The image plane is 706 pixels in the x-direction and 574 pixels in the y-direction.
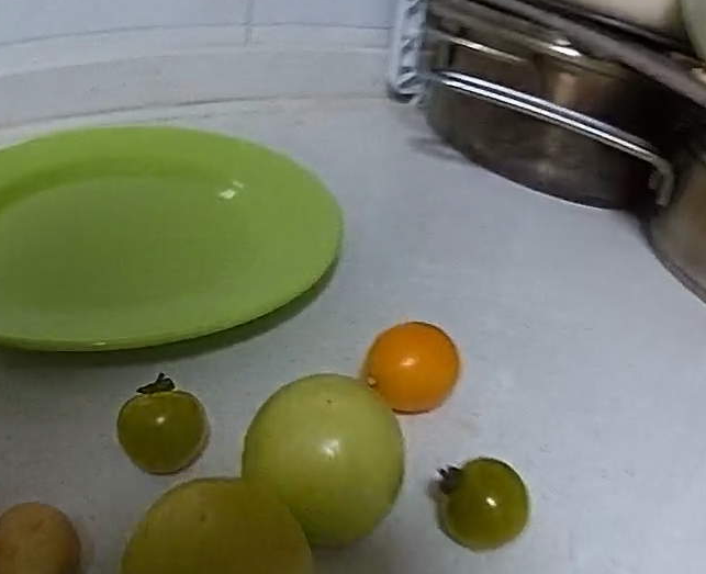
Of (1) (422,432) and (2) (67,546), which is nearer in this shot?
(2) (67,546)

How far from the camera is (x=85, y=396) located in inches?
9.22

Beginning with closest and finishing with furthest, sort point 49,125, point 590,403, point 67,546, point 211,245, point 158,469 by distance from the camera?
1. point 67,546
2. point 158,469
3. point 590,403
4. point 211,245
5. point 49,125

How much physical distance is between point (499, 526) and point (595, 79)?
333 millimetres

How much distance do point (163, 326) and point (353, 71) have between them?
395 mm

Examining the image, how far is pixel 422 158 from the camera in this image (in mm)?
485

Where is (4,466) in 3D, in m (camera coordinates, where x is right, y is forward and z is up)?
(-0.116, 0.199, -0.058)

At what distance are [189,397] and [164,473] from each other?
26 millimetres

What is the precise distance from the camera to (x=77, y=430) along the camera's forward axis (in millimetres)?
219

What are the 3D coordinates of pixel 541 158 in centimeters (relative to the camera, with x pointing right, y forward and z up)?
(13.4, 46.3, 9.4)

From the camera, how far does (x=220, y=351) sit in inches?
10.52

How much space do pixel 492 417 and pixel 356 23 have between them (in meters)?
0.419

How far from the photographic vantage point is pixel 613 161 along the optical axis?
0.458 meters

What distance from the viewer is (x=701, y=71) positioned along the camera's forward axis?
1.121 feet

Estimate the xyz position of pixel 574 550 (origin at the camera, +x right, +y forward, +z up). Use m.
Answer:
(0.081, 0.215, -0.086)

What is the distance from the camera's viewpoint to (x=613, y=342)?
1.086 feet

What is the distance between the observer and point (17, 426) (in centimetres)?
21.6

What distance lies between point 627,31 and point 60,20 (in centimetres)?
39.1

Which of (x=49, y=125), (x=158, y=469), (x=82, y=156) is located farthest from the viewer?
(x=49, y=125)

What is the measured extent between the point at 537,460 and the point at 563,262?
0.569ft

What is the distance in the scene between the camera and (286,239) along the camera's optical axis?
1.061 feet

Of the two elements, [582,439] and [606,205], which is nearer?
[582,439]
